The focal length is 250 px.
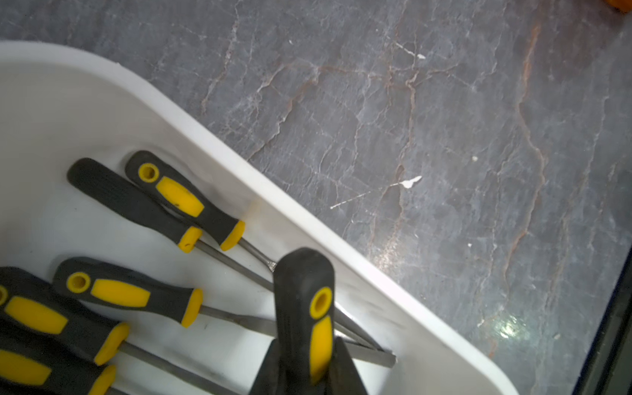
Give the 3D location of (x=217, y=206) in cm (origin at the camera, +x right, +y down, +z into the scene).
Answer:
(-5.1, 0.5, 12.8)

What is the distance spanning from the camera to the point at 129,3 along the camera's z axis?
0.139 meters

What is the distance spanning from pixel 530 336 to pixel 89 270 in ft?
0.898

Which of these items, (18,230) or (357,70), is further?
(357,70)

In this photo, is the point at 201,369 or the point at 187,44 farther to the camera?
the point at 187,44

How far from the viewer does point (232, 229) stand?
0.126 metres

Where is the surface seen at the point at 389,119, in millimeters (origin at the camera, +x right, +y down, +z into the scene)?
(49, -49, 175)

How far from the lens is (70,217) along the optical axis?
0.381ft

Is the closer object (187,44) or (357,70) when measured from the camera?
(187,44)

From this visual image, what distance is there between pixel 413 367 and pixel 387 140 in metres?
0.130

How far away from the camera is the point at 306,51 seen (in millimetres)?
164

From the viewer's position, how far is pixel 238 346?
0.427 feet

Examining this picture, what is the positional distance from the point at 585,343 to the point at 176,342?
287 millimetres

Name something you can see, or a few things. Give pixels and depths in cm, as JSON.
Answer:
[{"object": "box wall", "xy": [298, 220], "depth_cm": 8.3}]

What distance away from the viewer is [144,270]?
0.402 ft

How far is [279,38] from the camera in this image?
0.160m

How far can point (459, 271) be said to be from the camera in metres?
0.176

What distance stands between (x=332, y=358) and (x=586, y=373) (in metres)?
0.244
